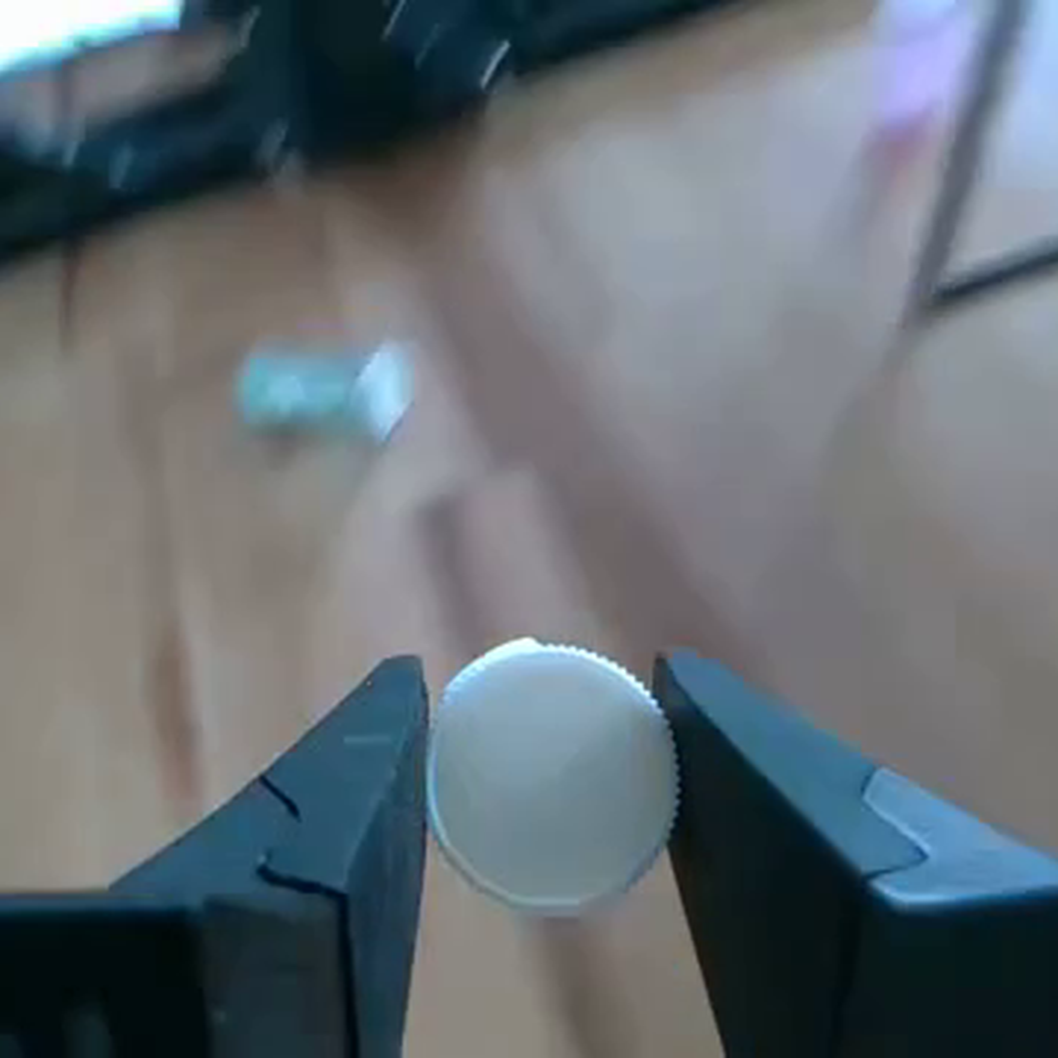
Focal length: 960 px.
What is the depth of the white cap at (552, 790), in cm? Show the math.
Real span ≈ 2.5 cm
Opposite edges: (541, 915), (565, 649)
Span in the image = √((565 - 541)² + (915 - 649)²) = 267 px
Distance = focal length · real span / span in the image = 960 · 2.5 / 267 = 9.0 cm
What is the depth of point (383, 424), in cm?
36.6
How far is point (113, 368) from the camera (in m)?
0.418
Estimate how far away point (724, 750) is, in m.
0.082
